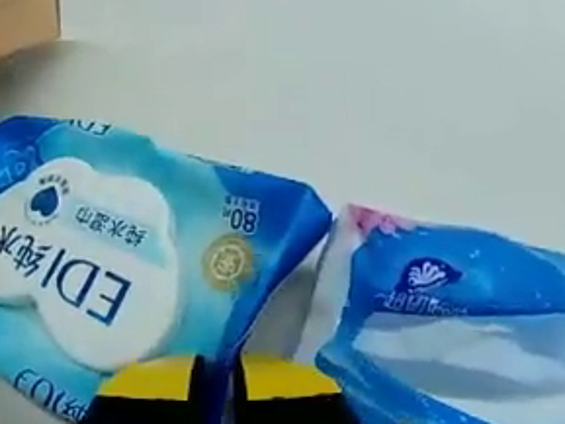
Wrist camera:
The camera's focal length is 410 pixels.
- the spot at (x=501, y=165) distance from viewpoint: 18.9 centimetres.
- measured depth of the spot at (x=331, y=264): 12.6 centimetres.
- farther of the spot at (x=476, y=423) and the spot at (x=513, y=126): The spot at (x=513, y=126).
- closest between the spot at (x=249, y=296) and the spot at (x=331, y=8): The spot at (x=249, y=296).
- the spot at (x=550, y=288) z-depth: 10.4 centimetres.
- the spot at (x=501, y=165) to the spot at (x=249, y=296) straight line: 14.5 centimetres.
